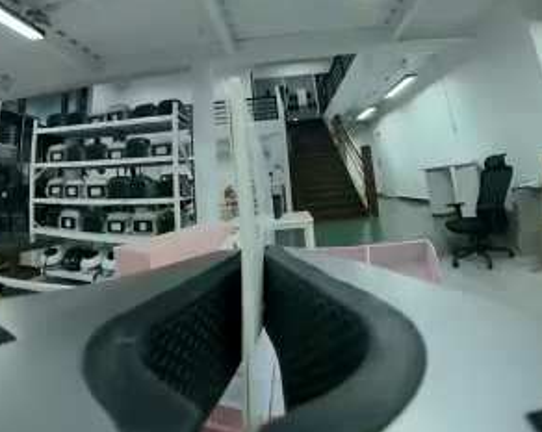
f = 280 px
[request] How far is point x=140, y=134 to point x=82, y=19 in metres? Answer in JSON.
[reply] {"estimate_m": 1.52}
[request] What's the straight distance from point x=457, y=119 over to point x=188, y=10 in metres? Answer in JSON.
[reply] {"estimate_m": 3.91}
[request] Calculate the distance from point x=498, y=117 to point x=390, y=45. I need it in metres. Answer in JSON.
[reply] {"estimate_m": 1.64}
